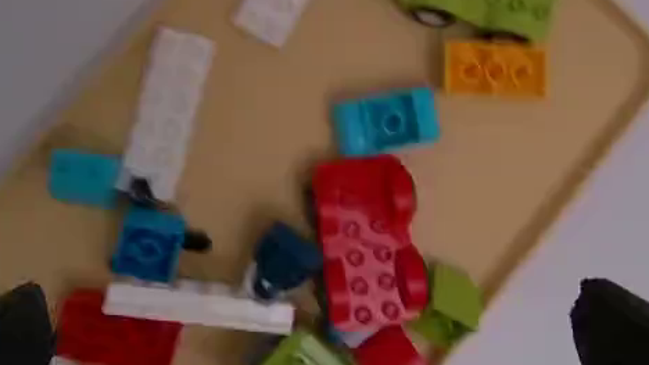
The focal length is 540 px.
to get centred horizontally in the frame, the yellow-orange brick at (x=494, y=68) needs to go left.
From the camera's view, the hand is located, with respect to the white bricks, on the right.
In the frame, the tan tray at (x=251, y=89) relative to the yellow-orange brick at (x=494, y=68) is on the left.
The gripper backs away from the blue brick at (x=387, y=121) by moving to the left.
